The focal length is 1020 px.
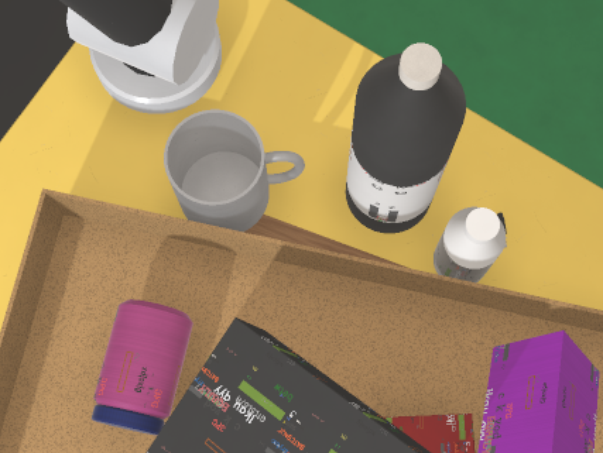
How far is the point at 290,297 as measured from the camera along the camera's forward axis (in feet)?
3.30

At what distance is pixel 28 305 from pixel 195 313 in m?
0.16

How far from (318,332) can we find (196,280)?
131mm

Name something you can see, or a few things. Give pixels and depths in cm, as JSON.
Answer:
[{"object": "bottle", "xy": [469, 244], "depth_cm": 90.4}, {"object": "mug", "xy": [223, 170], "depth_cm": 104.0}]

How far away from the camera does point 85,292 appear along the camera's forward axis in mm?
1009

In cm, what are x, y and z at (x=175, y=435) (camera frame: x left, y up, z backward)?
(10.8, -17.9, -87.3)

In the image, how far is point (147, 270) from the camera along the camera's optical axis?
1.01 meters

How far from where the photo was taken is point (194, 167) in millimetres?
1041

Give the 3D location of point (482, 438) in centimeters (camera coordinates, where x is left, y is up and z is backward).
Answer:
(-15.8, -18.5, -88.2)

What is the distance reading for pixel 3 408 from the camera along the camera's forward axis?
96.7cm

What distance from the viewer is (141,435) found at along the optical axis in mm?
972

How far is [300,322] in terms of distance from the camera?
99.9 cm

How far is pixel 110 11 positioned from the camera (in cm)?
83.4
